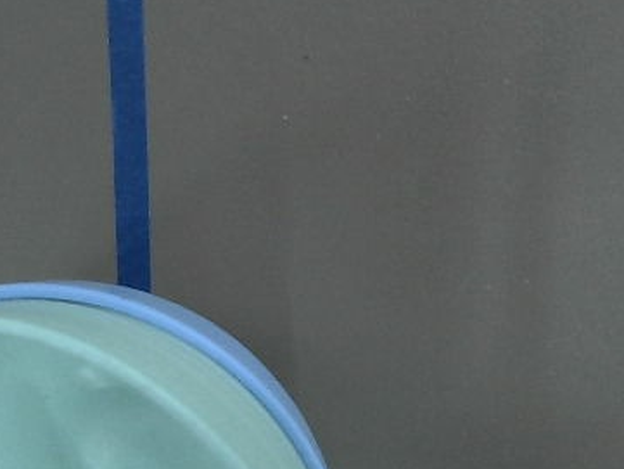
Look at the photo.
Between the spot at pixel (x=37, y=336) and the spot at pixel (x=590, y=250), the object deeper in the scene is the spot at pixel (x=590, y=250).
The spot at pixel (x=446, y=89) has a depth from the camera of 20.5 cm.
The distance between the lens and the spot at pixel (x=375, y=288) is 21.6 cm.
The distance between the lens and the spot at pixel (x=104, y=244) is 22.0 cm.
The spot at pixel (x=616, y=419) is at a depth of 21.6 cm.
Looking through the camera, the spot at pixel (x=76, y=108) is about 21.4 cm away.
